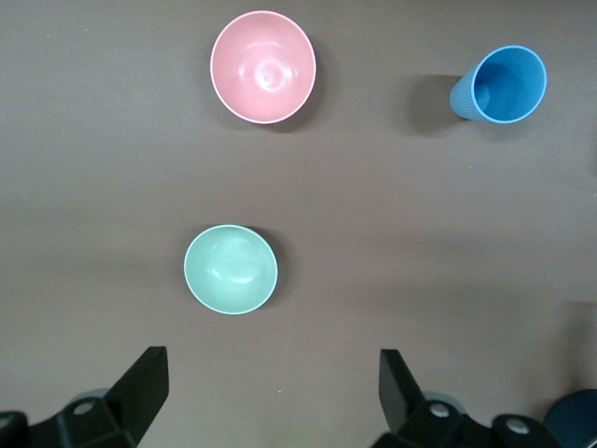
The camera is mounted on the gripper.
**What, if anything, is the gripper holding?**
The gripper isn't holding anything.

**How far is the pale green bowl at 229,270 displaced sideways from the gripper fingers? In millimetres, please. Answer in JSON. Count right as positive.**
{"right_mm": -96}

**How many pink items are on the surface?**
There is one pink item.

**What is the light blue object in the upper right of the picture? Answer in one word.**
Cup

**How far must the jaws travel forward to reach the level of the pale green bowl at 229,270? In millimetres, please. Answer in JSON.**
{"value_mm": 396}

